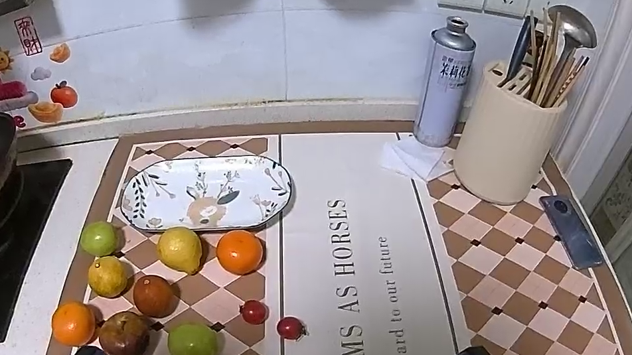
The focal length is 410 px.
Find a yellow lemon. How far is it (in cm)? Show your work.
Position in the image: (180, 249)
Edge pixels: (158, 241), (203, 257)
Apparent size = sqrt((203 - 158)^2 + (257 - 241)^2) = 48 px
Real size: about 6.7 cm
Depth = focal length * real size / apparent size = 410 * 6.7 / 48 = 57.2 cm
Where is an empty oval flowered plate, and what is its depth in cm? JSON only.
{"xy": [207, 193], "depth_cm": 64.9}
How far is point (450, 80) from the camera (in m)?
0.599
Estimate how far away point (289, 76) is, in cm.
69.9
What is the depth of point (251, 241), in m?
0.550
